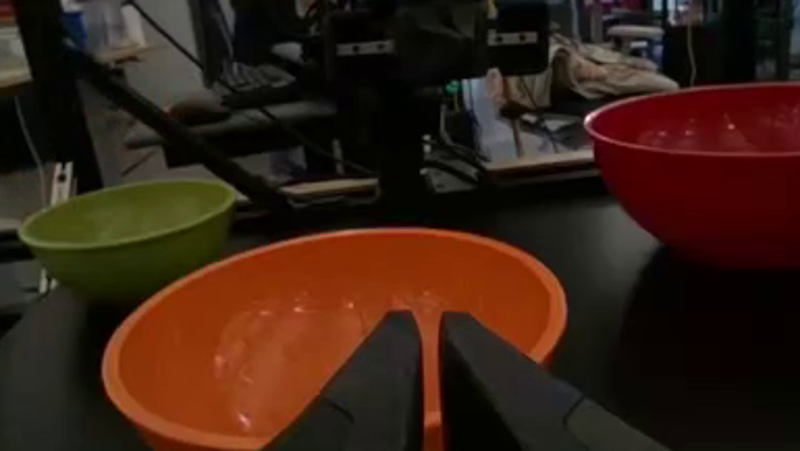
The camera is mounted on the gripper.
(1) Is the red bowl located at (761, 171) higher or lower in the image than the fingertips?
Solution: The red bowl located at (761, 171) is higher in the image.
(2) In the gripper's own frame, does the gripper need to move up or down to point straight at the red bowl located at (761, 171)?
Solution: Move the gripper down.
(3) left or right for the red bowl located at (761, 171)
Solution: From what I can see, right.
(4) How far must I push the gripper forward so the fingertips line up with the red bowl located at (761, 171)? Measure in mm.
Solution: 314mm from the fingertips.
